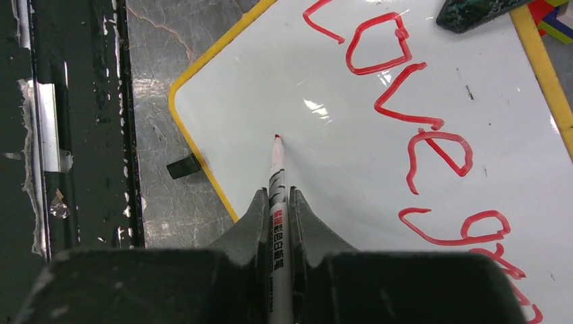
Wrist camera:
the spot at pixel (142, 212) observed depth: 24.4 centimeters.
the spot at pixel (433, 198) depth from viewpoint: 16.2 centimeters.
camera depth of the spot at pixel (100, 125): 23.7 centimeters.
depth to the spot at pixel (171, 196): 24.9 centimeters.
less depth (the spot at pixel (363, 246) vs the spot at pixel (355, 38)): The spot at pixel (355, 38).
depth at the spot at pixel (256, 60): 18.5 centimeters.
